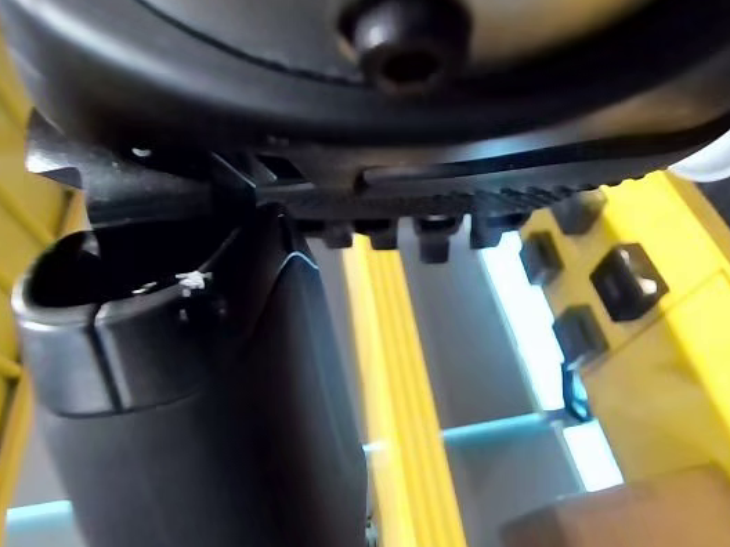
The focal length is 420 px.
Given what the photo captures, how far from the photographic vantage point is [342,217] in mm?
91

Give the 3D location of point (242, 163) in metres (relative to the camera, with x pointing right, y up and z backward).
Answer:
(-0.021, 0.019, -0.071)

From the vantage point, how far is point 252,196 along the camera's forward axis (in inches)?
3.15

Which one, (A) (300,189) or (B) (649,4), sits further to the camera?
(A) (300,189)

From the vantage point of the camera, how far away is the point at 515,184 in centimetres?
7.1

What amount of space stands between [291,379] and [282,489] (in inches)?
0.71

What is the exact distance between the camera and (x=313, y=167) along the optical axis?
65 millimetres

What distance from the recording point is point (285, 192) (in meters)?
0.080

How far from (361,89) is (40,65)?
0.042 metres

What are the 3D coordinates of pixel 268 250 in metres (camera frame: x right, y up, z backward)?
(-0.017, 0.004, -0.075)

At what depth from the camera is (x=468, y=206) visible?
8.2 cm

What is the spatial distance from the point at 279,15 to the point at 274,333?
0.151 ft

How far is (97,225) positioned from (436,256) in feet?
0.267

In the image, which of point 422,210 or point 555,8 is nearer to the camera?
point 555,8

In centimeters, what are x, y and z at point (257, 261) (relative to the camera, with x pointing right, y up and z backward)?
(-1.8, 0.2, -7.1)

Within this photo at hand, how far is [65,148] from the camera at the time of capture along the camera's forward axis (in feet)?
0.225

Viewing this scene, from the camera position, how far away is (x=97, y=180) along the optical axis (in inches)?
2.77

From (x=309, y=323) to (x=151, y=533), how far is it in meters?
0.041

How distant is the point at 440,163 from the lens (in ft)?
0.211

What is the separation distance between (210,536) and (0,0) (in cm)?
7.8

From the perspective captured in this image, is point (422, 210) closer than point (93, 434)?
No
